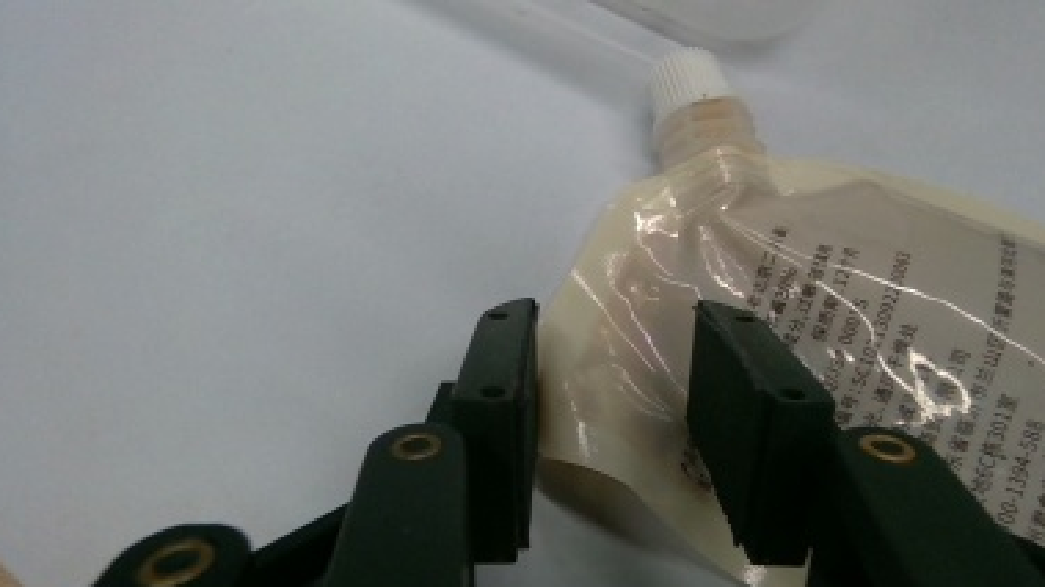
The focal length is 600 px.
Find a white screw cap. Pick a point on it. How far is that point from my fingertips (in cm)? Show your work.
Where the fingertips would meet: at (611, 365), depth ≈ 11.2 cm
White screw cap: at (687, 81), depth ≈ 13.3 cm
Ahead = object depth - fingertip depth = 13.3 - 11.2 = 2.1 cm
Right of the fingertips ≈ 1.9 cm
Down from the fingertips ≈ -6.2 cm
Total distance = √(ahead² + right² + down²) = √(2.1² + 1.9² + (-6.2)²) = 6.8 cm
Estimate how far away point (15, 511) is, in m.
0.099
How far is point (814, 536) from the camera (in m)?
0.069
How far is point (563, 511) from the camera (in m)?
0.103
